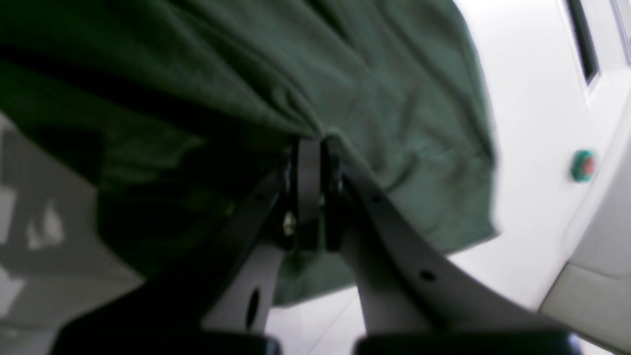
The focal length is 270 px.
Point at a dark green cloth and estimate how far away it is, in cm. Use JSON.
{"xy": [193, 80], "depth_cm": 14.8}
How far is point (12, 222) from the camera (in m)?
0.149
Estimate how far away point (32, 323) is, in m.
0.161
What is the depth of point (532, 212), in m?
0.419
